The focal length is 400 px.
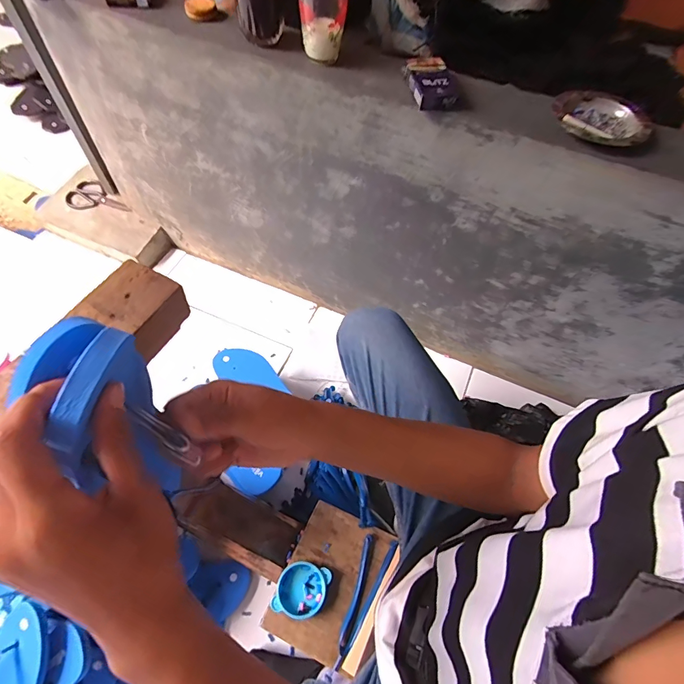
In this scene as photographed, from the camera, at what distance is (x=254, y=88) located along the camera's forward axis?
23.60 inches

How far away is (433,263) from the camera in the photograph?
73.1cm

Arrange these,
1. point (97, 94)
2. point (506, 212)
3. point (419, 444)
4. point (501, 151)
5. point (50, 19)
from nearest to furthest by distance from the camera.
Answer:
1. point (419, 444)
2. point (501, 151)
3. point (506, 212)
4. point (50, 19)
5. point (97, 94)

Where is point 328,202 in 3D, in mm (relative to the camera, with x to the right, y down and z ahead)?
(-25, -250, 712)

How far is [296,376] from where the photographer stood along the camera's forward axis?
89.0 cm

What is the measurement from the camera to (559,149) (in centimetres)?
49.3

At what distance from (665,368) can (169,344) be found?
978 mm

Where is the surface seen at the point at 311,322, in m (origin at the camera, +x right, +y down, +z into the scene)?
(-0.073, -0.046, 0.944)

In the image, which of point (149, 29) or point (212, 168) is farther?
point (212, 168)

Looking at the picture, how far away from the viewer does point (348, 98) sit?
55.6 cm

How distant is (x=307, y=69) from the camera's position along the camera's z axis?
1.850 ft

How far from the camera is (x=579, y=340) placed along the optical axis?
715mm

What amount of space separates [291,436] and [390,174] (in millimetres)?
463

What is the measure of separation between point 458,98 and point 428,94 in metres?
0.040

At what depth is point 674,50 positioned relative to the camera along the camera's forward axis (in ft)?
4.529

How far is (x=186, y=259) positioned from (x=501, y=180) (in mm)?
796

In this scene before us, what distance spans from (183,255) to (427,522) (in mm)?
888

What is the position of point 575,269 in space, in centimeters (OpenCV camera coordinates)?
(35.9, -11.2, 61.2)

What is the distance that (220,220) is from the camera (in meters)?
0.904

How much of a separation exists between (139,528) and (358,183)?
589 millimetres

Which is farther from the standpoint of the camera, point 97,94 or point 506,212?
point 97,94

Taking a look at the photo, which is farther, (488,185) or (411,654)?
(488,185)

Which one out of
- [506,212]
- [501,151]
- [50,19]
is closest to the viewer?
[501,151]
